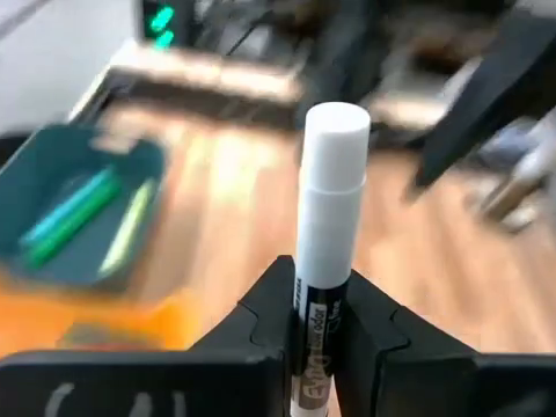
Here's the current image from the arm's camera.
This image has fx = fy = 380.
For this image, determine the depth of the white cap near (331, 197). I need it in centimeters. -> around 6.4 centimeters
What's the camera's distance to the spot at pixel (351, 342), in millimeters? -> around 73 millimeters
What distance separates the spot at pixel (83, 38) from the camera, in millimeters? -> around 2384 millimeters
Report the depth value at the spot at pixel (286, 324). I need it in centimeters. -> around 6.7 centimeters
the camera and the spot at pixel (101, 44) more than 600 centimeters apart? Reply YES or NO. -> NO
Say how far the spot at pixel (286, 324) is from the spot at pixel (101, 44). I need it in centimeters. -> around 278.4 centimeters
